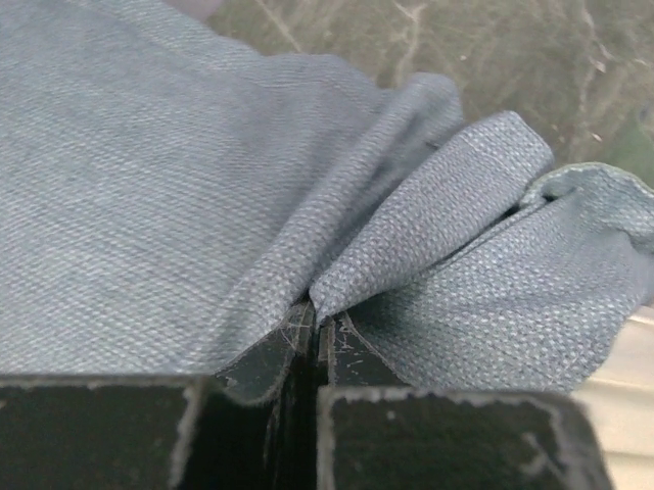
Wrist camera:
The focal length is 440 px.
Operator: depth from camera for the surface at column 160, row 305
(in centimetres)
Robot: 14.4 cm
Operator: What's the depth of the surface at column 492, row 64 in this frame, in centimetres?
Robot: 44.6 cm
Operator: does the camera sit more than 60 cm from the surface at column 548, row 45
Robot: no
